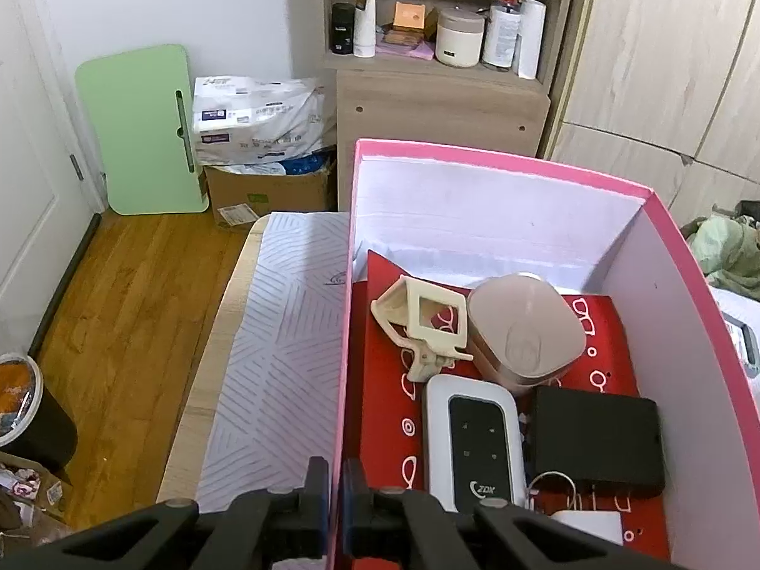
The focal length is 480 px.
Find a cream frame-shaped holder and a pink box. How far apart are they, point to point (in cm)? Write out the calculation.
Cream frame-shaped holder: at (422, 328), depth ~ 26.7 cm
Pink box: at (708, 324), depth ~ 21.3 cm
Difference across the image ~ 16.5 cm
Depth difference = 26.7 - 21.3 = 5.4 cm
Total distance = sqrt(difference across the image**2 + depth difference**2) = sqrt(16.5**2 + 5.4**2) = 17.4 cm
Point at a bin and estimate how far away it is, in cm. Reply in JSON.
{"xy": [15, 411], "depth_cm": 71.1}
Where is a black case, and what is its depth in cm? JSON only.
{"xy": [597, 439], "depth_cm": 25.2}
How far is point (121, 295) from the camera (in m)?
1.203
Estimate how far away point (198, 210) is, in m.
1.360
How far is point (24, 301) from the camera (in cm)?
105.2
